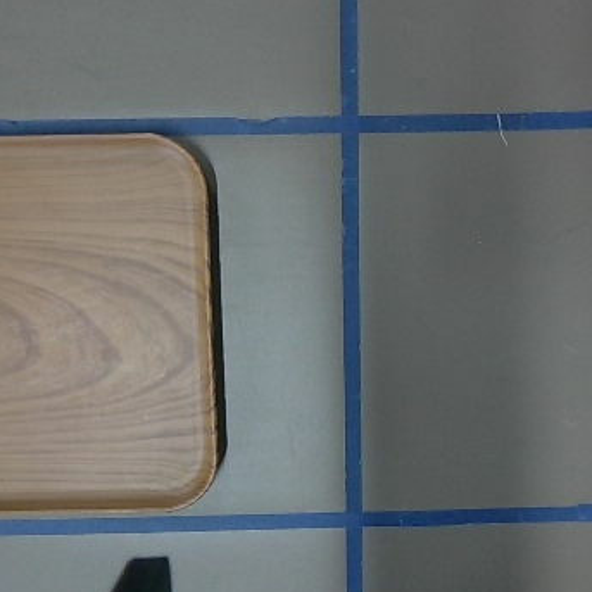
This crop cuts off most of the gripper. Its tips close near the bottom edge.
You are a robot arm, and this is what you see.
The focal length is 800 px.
What's the horizontal offset of the tray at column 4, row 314 from the tool tip in this view (meters)? Digits only. Count right as positive.
-0.215
What is the projected distance from the fingertips to the tray along the approach direction (meters)? Digits only.
0.313
Need the vertical delta between the gripper's pointing axis and the tray in end-effector coordinates. Report lengths in meters. Digits only. Positive means down.
-0.008
